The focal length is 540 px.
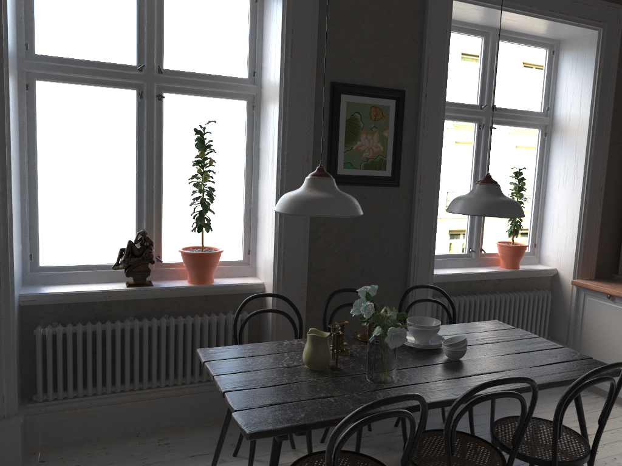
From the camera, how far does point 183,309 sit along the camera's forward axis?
3258mm

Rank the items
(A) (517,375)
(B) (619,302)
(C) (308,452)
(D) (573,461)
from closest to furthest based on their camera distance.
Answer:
(D) (573,461), (A) (517,375), (C) (308,452), (B) (619,302)

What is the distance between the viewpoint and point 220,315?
3.28m

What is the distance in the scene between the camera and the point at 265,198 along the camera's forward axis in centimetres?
337

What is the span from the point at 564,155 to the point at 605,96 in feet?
1.73

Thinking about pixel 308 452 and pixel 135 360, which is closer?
pixel 308 452

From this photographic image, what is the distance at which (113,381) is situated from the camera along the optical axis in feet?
10.3

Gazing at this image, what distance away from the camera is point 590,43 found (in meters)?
4.14

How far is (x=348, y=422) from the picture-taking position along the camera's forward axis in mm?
1724

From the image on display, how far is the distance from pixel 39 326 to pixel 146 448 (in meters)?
0.91

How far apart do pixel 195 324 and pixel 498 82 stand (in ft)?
23.3

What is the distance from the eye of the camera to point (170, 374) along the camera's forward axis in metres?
3.17

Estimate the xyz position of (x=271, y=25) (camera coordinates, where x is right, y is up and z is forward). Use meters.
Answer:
(-0.38, 1.25, 3.23)

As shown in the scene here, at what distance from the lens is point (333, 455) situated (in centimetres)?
179

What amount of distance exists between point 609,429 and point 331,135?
268cm

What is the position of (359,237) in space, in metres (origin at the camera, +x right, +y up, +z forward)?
(0.16, -0.03, 3.45)

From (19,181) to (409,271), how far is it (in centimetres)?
238

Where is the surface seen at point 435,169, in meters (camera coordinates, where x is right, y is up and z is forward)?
(0.68, 0.42, 3.59)

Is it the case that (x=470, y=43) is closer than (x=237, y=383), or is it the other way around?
(x=237, y=383)

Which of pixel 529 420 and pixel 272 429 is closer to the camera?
pixel 272 429

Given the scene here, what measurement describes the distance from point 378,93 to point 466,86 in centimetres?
553

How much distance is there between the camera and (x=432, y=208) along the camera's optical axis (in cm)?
362

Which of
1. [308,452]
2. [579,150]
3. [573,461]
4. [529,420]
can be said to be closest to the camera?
[529,420]
